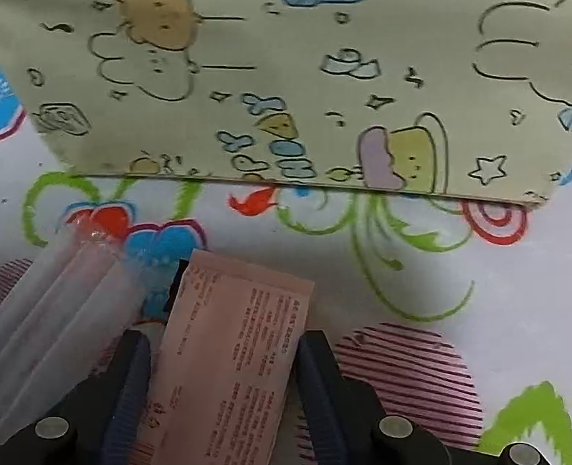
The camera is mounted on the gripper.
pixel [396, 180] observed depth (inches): 5.8
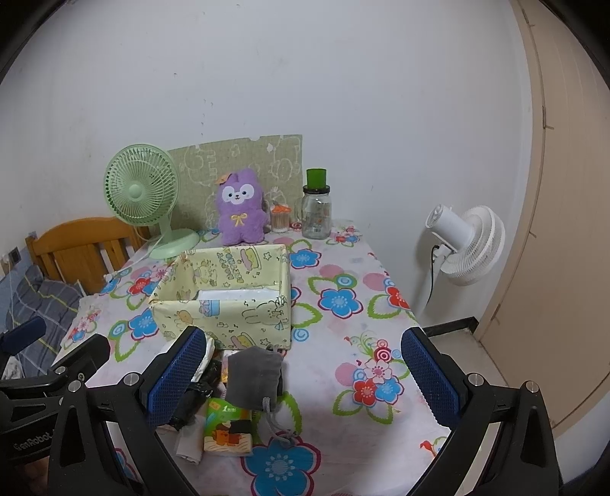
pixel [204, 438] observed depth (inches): 7.1
